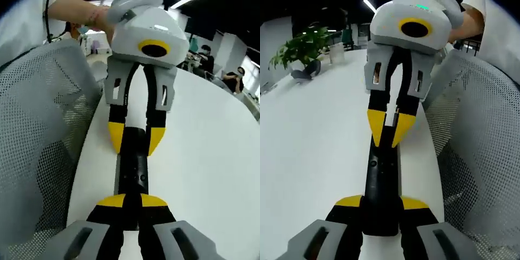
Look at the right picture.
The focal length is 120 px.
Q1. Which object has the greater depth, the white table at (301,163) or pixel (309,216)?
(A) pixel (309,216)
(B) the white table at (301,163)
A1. B

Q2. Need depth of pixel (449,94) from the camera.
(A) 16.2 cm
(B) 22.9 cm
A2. B

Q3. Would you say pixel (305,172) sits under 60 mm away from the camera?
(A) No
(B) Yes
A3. A

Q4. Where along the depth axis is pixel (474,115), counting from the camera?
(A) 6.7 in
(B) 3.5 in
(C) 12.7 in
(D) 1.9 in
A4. A

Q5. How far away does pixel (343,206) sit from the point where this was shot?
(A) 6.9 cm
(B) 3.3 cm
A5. A

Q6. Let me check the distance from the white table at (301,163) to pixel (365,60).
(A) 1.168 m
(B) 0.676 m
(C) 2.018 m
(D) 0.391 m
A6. B

